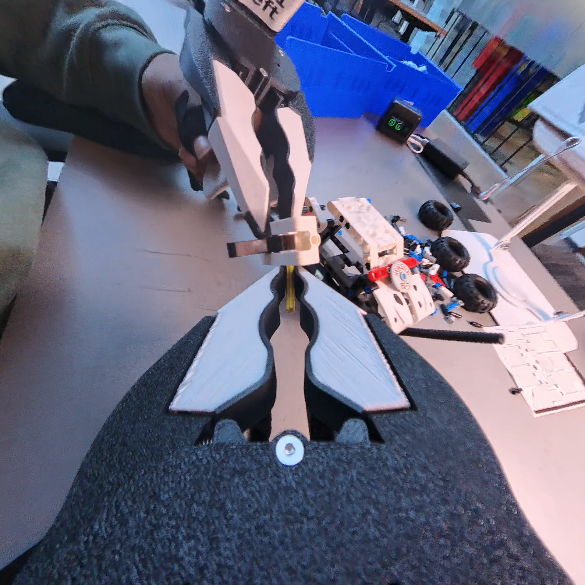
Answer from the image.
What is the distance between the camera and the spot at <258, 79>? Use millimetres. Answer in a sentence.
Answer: The camera is separated from the spot at <258, 79> by 160 millimetres.
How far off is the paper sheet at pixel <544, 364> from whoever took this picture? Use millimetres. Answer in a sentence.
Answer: From the lens, the paper sheet at pixel <544, 364> is about 317 millimetres away.
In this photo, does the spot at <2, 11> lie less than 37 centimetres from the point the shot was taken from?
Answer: Yes
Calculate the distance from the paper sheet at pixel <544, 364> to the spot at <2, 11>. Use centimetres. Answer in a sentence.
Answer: The spot at <2, 11> lies at a distance from the paper sheet at pixel <544, 364> of about 64.0 centimetres.
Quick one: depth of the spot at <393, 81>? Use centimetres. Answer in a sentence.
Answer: The spot at <393, 81> sits 54.3 centimetres from the camera.
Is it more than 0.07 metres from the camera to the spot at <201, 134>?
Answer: Yes
